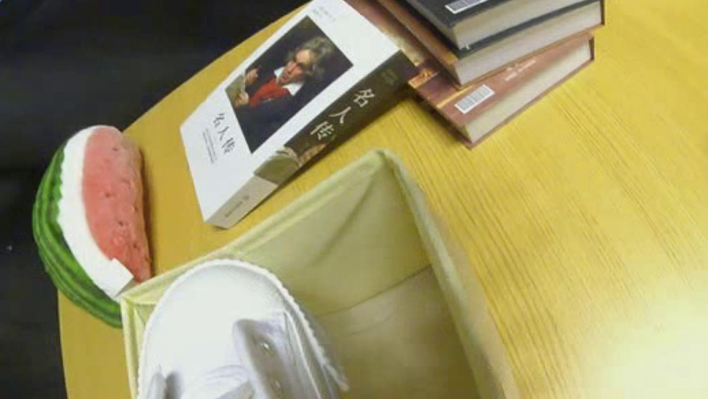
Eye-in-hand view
### Which is further off, the yellow wooden worktop located at (x=645, y=300) or the plush watermelon slice located at (x=95, y=218)?
The plush watermelon slice.

### In terms of depth, which comes first from the camera: the spot at (x=649, y=32) or the spot at (x=19, y=22)?
The spot at (x=649, y=32).

### Taking 21 inches as the threshold, is the spot at (x=610, y=384) beyond it from the camera? True or false?
False.

### Tell me how much more distant the spot at (x=173, y=34) is than the portrait cover located at (x=295, y=103). Say it as you would aloud.
Nine inches.

### Give me the depth of the spot at (x=697, y=252). Say it as you would aloud.
Ten inches.

### What's the z-distance of the spot at (x=58, y=104) from the camera? Say it as you would aloud.
Twenty-five inches.

### Determine whether the spot at (x=271, y=52) is positioned at a distance of less than 39 inches from the camera. True or false?
True.

